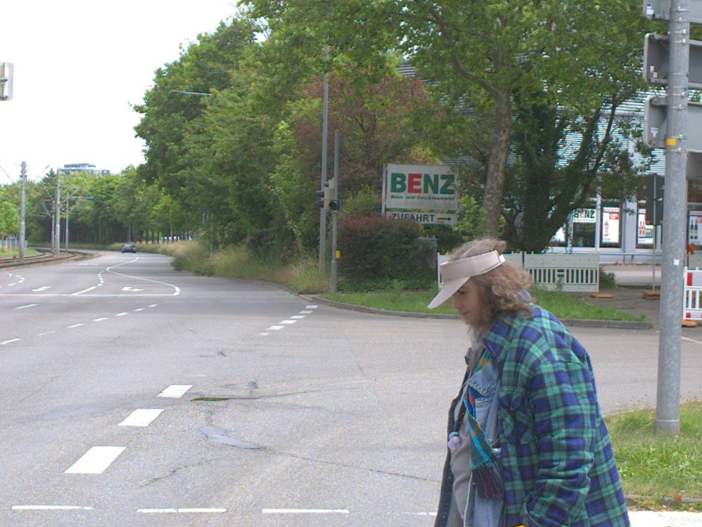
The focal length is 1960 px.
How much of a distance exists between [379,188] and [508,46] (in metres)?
11.6

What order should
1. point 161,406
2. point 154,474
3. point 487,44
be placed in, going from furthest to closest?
point 487,44 > point 161,406 > point 154,474

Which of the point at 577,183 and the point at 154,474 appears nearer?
the point at 154,474

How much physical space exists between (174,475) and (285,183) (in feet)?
173

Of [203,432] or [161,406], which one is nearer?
[203,432]

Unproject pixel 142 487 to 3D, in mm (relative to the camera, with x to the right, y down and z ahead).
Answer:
(-1297, 1381, 12168)

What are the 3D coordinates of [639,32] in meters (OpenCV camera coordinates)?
(7.06, -5.58, 48.02)

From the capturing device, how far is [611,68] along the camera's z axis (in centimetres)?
4315

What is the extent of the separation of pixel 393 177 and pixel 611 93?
16163 millimetres

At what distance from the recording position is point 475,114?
49.5 meters

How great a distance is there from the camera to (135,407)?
17674mm

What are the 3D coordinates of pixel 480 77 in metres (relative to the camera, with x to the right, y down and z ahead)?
(3.31, -4.70, 50.15)

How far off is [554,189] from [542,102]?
3.96 meters

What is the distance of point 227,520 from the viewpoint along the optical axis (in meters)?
10.9

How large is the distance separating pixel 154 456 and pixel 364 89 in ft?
123

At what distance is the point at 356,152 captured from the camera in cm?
5134

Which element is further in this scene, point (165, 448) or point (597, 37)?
point (597, 37)

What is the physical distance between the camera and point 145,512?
36.5ft

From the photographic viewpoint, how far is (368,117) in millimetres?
57726

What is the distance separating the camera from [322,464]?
1358 centimetres

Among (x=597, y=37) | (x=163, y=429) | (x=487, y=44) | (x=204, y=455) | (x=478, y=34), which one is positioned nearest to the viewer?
(x=204, y=455)

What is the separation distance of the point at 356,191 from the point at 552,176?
7.33 m

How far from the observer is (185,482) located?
12.5m
